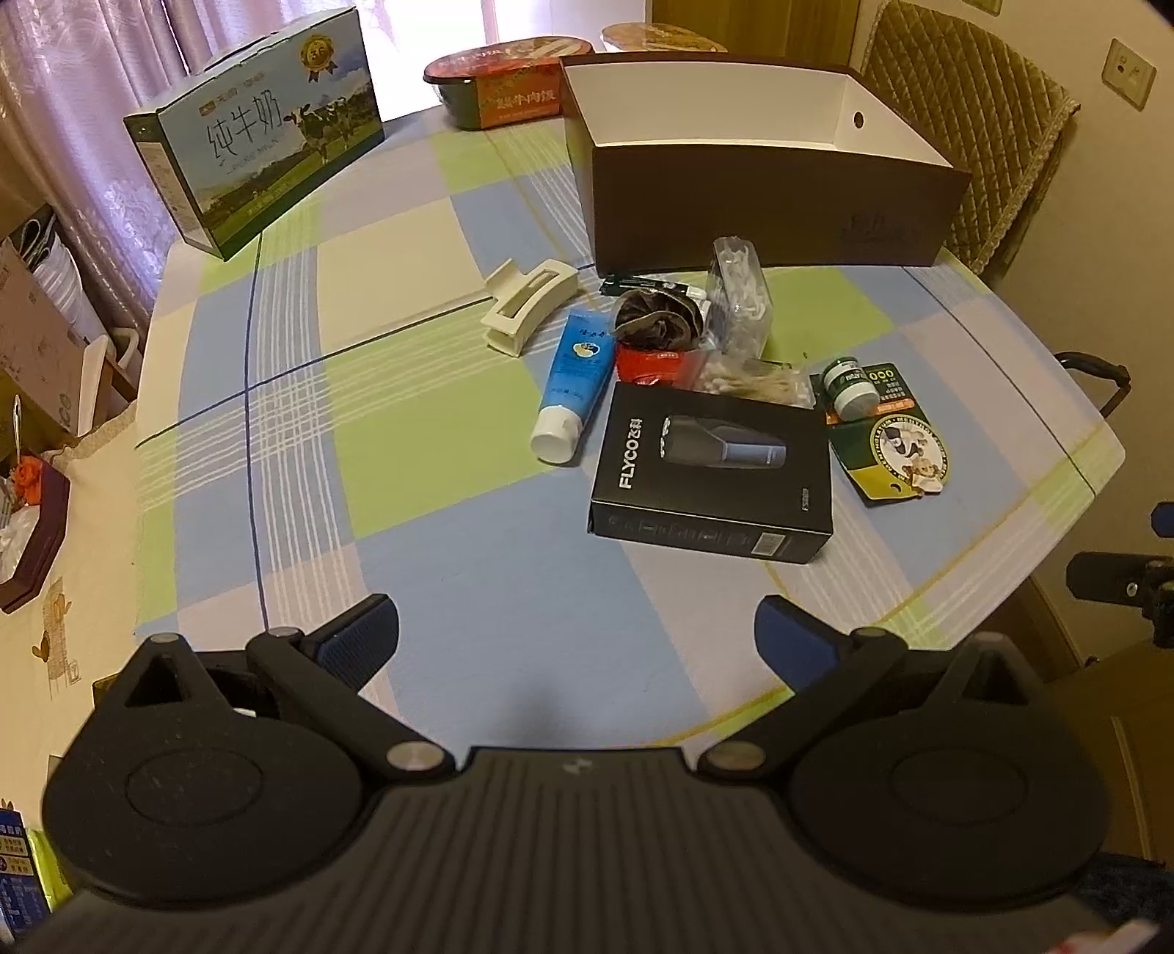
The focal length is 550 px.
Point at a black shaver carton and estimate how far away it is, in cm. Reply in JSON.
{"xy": [712, 474], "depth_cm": 27.6}
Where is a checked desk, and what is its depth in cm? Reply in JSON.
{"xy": [470, 588], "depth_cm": 29.7}
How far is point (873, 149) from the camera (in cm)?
46.8
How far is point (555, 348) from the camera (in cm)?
38.8
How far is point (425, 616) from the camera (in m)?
0.288
